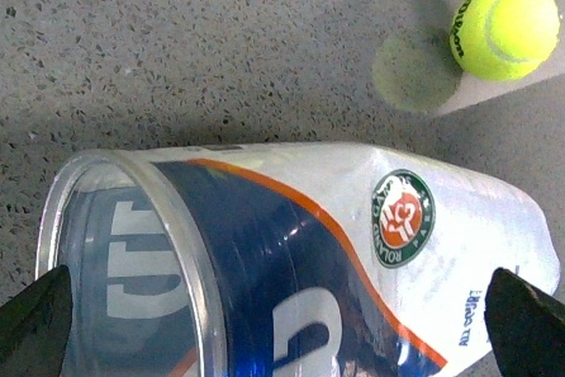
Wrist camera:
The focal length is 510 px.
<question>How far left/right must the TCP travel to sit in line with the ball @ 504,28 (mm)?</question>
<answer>172 millimeters right</answer>
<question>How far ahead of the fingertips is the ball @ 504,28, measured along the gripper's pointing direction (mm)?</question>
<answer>about 256 millimeters</answer>
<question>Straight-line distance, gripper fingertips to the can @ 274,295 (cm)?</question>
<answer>about 0.5 centimeters</answer>
